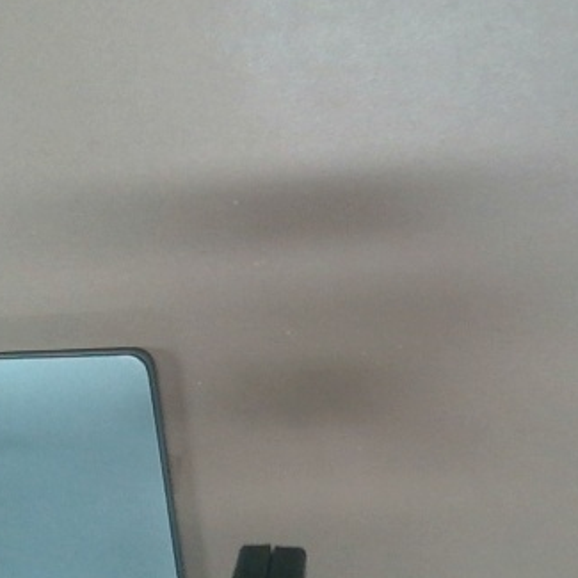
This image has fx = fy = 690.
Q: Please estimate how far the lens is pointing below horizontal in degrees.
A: 76°
